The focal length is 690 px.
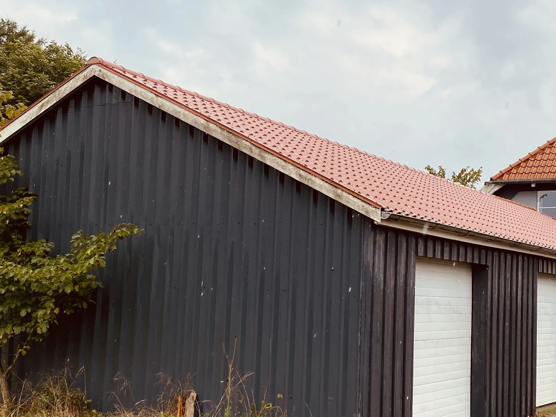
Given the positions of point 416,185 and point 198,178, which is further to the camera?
point 416,185

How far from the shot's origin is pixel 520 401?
982 centimetres

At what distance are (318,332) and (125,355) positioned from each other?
9.67 feet

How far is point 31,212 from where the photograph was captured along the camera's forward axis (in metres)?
10.4

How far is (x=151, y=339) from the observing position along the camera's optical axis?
28.6ft

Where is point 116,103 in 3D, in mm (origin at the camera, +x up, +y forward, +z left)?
(1405, 9615, 2169)

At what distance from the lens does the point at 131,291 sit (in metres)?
9.02

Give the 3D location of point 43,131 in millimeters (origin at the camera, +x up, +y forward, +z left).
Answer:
(1106, 10470, 3413)

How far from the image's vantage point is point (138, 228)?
8963mm

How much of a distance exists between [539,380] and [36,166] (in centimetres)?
849

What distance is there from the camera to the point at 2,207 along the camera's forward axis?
9.74 meters

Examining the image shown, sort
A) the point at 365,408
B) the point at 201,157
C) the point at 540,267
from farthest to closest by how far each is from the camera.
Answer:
the point at 540,267 > the point at 201,157 > the point at 365,408

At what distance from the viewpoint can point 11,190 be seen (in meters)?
10.7

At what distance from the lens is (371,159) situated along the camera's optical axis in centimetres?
1252

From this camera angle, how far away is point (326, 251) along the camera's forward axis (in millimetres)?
7370

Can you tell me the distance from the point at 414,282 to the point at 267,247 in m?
1.74

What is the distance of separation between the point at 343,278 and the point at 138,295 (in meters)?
3.04

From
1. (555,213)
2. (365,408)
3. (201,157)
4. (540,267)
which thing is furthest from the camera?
(555,213)

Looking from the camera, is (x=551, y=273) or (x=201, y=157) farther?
(x=551, y=273)

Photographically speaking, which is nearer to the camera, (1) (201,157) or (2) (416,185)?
(1) (201,157)

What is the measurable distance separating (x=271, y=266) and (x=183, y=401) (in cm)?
200

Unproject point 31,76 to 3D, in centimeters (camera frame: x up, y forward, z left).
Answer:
(589, 3248, 1108)

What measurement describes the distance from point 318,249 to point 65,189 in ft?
14.2
